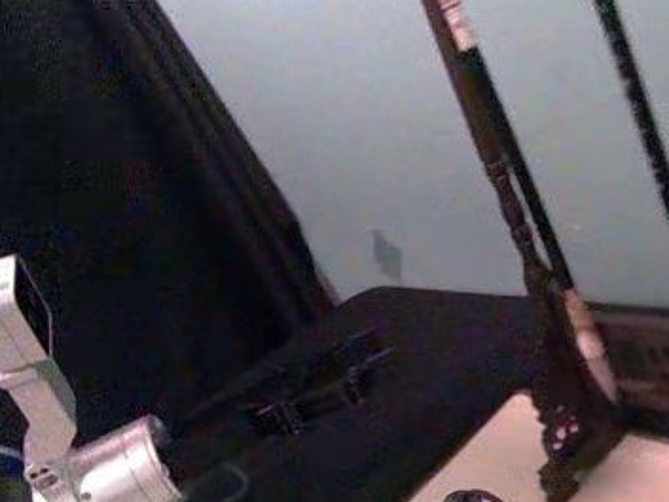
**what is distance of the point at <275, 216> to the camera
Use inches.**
42.9 inches, roughly.

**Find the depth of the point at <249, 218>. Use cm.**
107.8 centimeters, roughly.

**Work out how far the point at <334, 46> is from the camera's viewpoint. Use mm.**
I'd say 780 millimeters.

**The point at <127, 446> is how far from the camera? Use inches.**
Estimated at 17.3 inches.

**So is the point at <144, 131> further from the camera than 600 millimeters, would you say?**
Yes.

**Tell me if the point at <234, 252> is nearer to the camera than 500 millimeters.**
No.

